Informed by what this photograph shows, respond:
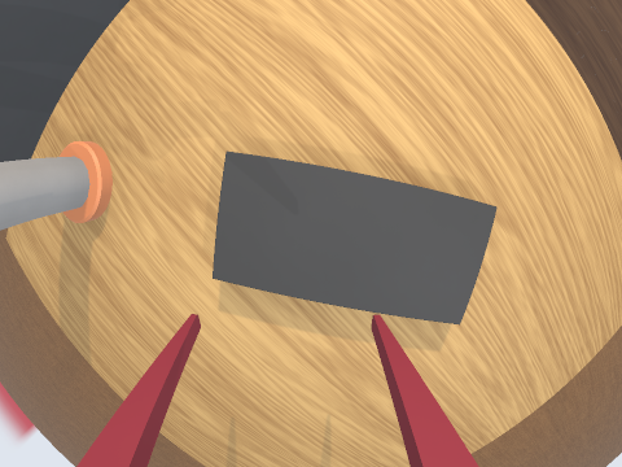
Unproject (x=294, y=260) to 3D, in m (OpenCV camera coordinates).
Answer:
(-0.012, 0.020, 0.222)

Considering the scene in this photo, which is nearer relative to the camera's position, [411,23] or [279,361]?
[411,23]

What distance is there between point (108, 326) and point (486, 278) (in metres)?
0.43

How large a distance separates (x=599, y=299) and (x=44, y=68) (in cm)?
86.7

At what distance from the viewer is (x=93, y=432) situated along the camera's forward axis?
1573 mm

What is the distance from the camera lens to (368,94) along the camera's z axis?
217mm

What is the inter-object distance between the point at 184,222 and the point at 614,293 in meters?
0.52

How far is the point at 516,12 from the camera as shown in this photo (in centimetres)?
17.9

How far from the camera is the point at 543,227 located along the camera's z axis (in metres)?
0.22

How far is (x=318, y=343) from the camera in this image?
26.9cm

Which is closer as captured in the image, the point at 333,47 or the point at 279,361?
the point at 333,47

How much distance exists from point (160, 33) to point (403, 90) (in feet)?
0.79

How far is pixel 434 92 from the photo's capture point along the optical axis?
210 mm

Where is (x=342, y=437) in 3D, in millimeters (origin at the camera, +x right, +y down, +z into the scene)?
(40, 252, 298)

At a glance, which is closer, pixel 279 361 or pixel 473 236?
pixel 473 236

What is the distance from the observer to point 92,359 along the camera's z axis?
317mm

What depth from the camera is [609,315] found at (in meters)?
0.23

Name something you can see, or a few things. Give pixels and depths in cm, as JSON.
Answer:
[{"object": "box", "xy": [349, 239], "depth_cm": 21.5}]
